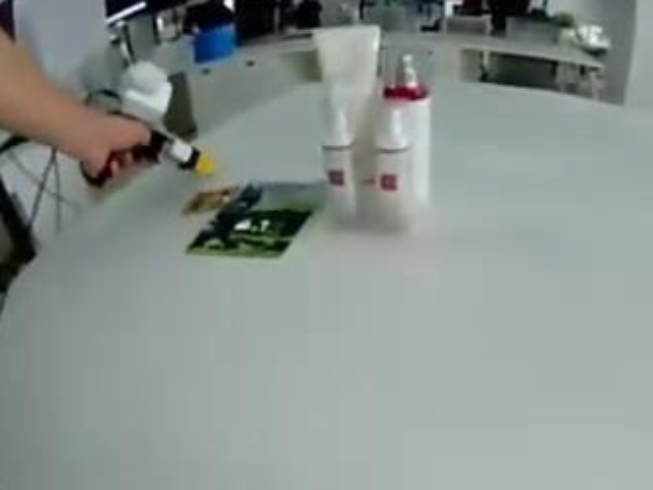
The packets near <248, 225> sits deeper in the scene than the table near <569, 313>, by 17.5 centimetres.
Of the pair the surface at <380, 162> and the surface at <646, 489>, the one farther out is the surface at <380, 162>.
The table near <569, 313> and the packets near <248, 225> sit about 32.1 centimetres from each other.
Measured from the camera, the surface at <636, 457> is 15.8 centimetres away.
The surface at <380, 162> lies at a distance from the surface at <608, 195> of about 29.9 centimetres.
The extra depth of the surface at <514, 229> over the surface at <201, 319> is 5.0 centimetres.
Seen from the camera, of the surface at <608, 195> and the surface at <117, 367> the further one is the surface at <608, 195>.
